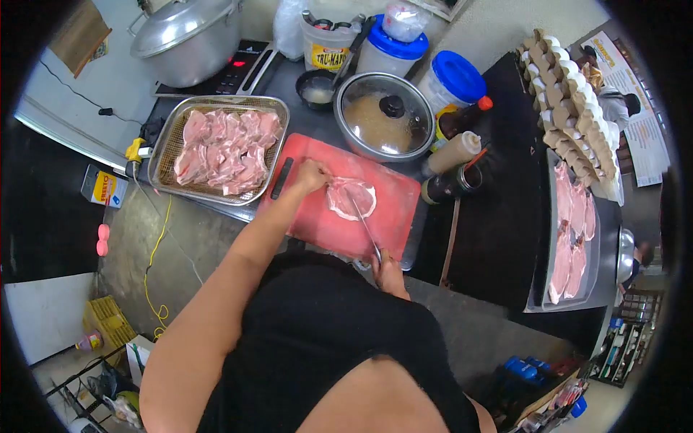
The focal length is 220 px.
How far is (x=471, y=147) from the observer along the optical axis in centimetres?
39.5

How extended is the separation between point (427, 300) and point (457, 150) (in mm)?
1257

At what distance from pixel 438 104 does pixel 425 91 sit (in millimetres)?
57

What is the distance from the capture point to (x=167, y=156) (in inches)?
17.83

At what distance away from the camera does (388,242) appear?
571 mm

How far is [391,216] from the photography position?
57.6 cm

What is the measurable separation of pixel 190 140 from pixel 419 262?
72.4 centimetres

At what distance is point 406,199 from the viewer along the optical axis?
588 millimetres

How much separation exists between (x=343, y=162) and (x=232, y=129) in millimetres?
306

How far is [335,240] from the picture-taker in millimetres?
548

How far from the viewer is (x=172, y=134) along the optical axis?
0.46 meters

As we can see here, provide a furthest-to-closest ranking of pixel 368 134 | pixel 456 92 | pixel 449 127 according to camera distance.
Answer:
pixel 368 134, pixel 449 127, pixel 456 92

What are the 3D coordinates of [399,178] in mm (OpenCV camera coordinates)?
(165, -122, 589)

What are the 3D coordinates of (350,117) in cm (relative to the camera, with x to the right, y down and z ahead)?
(3.1, -30.1, 58.3)

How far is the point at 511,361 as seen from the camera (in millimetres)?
1411

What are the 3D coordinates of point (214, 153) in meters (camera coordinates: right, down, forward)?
(-0.311, -0.172, 0.468)

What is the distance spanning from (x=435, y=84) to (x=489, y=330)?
1862 millimetres

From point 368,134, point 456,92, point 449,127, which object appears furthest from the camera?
point 368,134

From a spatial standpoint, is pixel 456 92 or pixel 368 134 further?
pixel 368 134

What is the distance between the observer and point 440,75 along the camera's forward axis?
1.358 feet

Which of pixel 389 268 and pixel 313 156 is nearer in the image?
pixel 389 268

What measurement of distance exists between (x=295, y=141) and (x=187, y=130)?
0.32 meters
